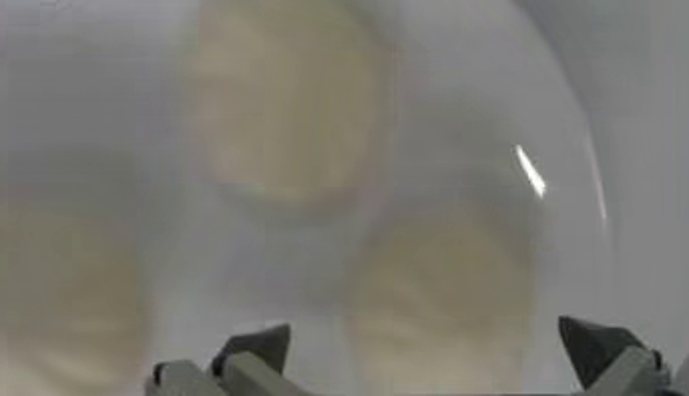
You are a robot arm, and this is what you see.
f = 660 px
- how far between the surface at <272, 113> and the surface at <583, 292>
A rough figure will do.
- approx. 6 inches
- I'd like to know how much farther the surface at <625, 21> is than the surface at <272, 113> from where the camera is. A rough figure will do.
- approx. 2 inches
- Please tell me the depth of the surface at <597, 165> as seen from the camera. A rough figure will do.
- approx. 12 inches
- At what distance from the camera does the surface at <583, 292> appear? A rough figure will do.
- approx. 11 inches
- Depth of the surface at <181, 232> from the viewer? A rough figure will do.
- approx. 10 inches
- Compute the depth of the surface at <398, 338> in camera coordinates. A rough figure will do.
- approx. 11 inches
